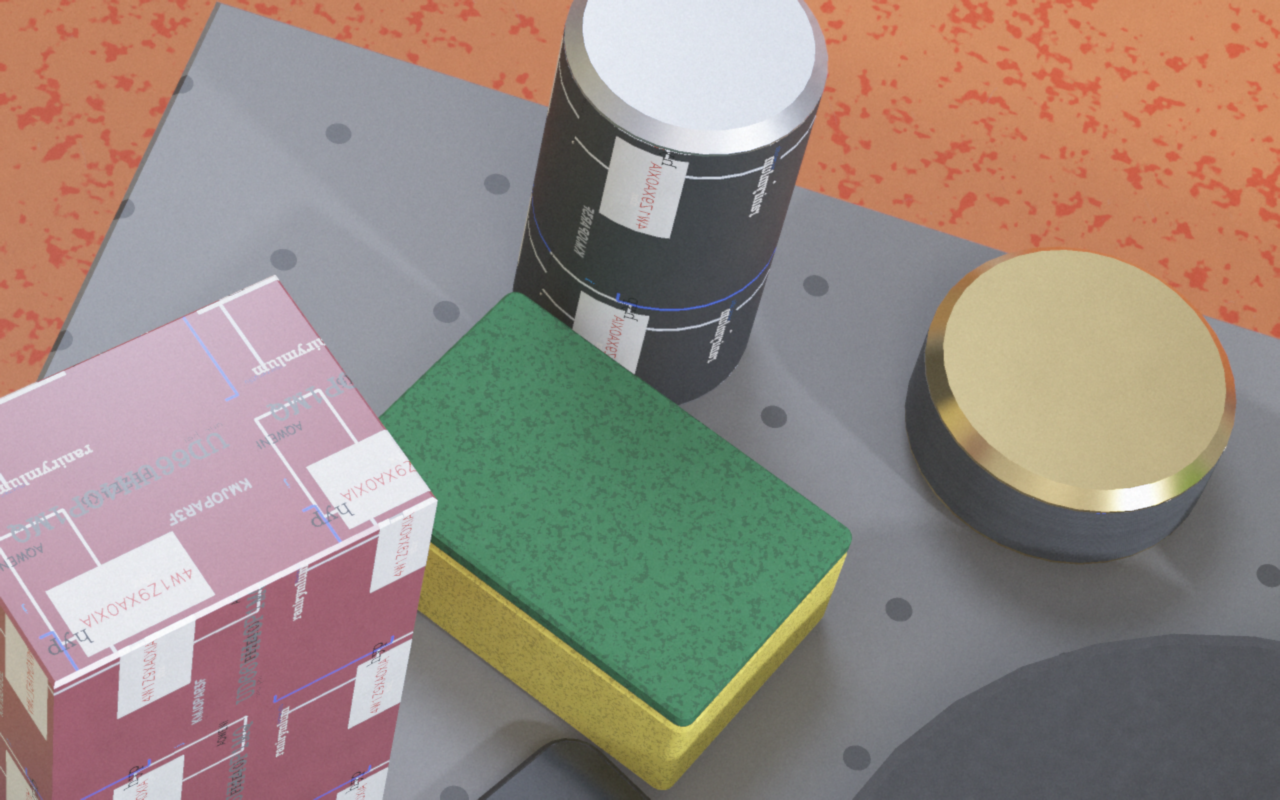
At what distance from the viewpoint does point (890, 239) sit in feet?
3.288

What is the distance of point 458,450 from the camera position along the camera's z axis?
2.932 feet

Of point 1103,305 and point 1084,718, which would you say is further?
point 1103,305

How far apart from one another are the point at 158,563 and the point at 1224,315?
1123 millimetres

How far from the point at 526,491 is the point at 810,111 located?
0.119m

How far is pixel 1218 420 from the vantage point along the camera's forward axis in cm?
94.0

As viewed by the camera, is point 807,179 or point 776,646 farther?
point 807,179

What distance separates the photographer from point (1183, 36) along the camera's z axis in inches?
73.91

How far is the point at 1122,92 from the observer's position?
185.0cm

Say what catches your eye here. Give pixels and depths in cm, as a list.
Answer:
- can [670, 178]: 86.7 cm

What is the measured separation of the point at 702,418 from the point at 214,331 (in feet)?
0.743

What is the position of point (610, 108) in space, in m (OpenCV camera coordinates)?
(-0.007, -0.071, 0.860)

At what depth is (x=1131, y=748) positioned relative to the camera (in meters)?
0.899

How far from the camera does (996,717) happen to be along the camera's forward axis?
875mm

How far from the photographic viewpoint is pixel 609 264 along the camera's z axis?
0.902 meters

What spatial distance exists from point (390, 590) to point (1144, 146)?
44.17 inches

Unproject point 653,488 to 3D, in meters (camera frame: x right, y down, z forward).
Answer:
(0.003, 0.022, 0.896)

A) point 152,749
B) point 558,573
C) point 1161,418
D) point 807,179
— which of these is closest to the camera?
point 152,749
